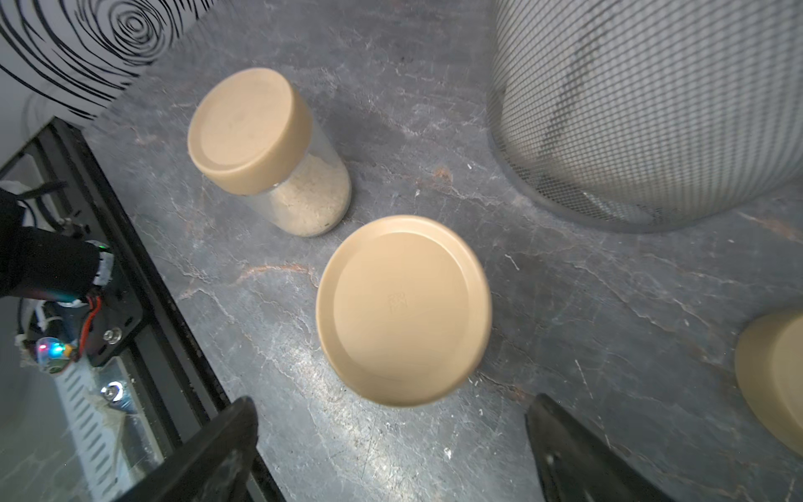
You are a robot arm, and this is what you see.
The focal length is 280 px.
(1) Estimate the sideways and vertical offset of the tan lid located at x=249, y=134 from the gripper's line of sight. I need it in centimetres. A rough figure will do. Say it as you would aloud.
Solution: nine centimetres to the left / seven centimetres up
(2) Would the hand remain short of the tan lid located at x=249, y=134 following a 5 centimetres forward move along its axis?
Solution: yes
